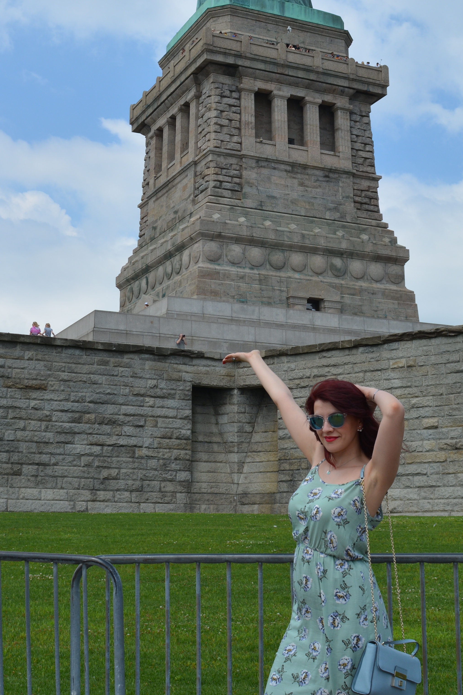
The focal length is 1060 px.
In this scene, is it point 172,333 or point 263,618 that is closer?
point 263,618

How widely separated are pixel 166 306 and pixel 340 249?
23.5ft

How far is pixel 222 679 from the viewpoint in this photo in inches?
275

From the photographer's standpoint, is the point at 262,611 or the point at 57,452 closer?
the point at 262,611

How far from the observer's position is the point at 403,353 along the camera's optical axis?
21039 millimetres

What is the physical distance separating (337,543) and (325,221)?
31306 mm

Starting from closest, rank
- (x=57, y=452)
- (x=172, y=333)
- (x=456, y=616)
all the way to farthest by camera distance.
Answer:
1. (x=456, y=616)
2. (x=57, y=452)
3. (x=172, y=333)

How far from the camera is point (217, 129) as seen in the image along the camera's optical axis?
34139mm

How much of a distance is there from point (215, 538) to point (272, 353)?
9832 millimetres

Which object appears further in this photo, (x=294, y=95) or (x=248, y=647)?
(x=294, y=95)

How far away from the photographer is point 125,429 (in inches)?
886

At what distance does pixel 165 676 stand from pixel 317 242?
1141 inches

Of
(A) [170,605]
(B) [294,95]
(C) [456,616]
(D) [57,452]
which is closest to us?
(C) [456,616]

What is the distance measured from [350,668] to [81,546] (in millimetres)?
8970

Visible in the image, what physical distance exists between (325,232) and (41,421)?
15.3 metres

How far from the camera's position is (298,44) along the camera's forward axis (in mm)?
36105

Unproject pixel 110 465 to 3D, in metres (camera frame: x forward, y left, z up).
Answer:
(22.23, 2.52, -2.46)

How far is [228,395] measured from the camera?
2394 cm

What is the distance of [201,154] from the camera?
113 ft

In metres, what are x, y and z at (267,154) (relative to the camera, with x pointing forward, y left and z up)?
(34.75, -1.18, 6.36)

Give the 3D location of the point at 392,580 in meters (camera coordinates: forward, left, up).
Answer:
(9.05, -1.34, -1.93)

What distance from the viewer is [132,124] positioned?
4127 cm

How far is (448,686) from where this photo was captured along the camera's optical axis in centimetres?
685
